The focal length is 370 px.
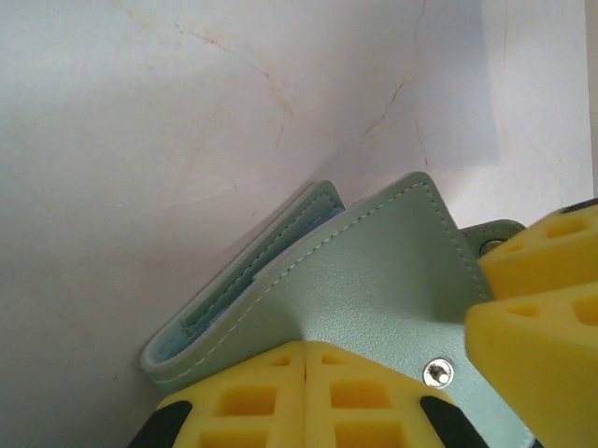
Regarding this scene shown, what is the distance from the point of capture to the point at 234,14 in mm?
89

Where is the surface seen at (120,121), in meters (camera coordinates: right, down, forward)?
(-0.035, -0.020, 0.071)

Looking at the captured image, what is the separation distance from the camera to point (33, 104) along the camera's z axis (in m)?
0.06

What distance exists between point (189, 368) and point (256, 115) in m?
0.06

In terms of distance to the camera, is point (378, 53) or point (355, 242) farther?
point (378, 53)

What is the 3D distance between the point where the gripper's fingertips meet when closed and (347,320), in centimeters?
1.5

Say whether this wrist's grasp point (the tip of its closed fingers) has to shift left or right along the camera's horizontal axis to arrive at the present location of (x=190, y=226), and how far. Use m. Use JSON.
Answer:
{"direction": "left", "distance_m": 0.026}

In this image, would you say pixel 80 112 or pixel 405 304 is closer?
pixel 80 112

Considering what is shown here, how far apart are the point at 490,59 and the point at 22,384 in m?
0.25

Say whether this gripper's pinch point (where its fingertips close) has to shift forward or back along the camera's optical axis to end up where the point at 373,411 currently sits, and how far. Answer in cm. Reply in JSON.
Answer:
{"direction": "back", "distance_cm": 3.4}

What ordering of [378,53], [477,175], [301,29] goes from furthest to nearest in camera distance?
1. [477,175]
2. [378,53]
3. [301,29]

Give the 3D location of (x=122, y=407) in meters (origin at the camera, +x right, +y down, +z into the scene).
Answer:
(-0.035, 0.036, 0.072)

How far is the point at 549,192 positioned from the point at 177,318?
1.131 feet

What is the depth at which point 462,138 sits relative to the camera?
185mm

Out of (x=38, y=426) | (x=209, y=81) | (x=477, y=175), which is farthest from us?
(x=477, y=175)

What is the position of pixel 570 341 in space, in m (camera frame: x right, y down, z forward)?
(0.048, 0.021, 0.064)

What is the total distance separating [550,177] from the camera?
31.9cm

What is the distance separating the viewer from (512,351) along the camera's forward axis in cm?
7.7

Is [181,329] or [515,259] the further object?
[515,259]

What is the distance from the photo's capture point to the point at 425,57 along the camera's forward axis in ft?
0.51

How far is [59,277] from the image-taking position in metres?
0.06

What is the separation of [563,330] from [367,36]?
10.7 centimetres

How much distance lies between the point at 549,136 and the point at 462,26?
0.19 metres

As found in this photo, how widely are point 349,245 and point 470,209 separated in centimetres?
12.6

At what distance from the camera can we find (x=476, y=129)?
198mm

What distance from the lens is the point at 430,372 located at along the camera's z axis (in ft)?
0.34

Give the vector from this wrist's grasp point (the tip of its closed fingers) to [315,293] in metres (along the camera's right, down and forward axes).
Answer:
(0.002, -0.018, -0.003)
